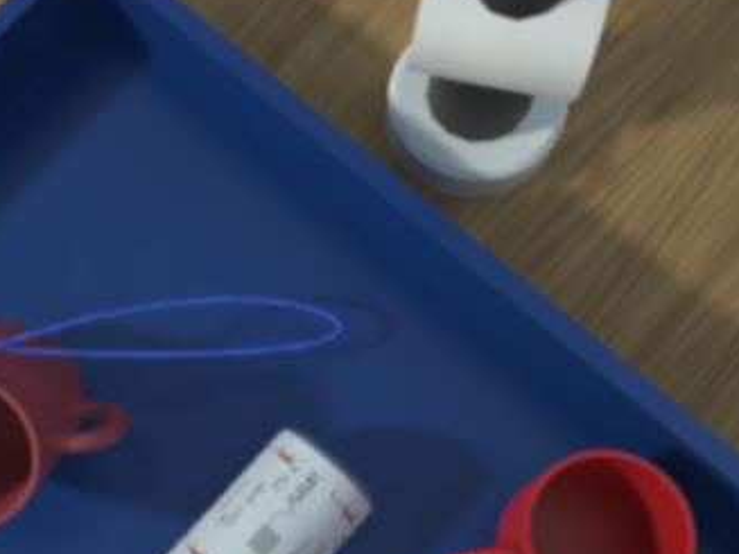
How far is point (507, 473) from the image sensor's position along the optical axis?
0.730m

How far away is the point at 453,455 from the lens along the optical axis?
73.1cm

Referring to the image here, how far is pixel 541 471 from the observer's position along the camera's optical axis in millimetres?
732

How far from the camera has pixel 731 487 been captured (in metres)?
0.672

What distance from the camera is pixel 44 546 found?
27.53 inches

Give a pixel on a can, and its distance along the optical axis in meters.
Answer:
(258, 546), 0.643 meters

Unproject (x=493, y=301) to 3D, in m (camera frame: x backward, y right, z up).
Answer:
(-0.706, 0.068, -0.014)

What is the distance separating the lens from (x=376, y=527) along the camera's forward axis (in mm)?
716

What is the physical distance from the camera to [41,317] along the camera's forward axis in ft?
2.428

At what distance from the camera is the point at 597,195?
0.787 meters
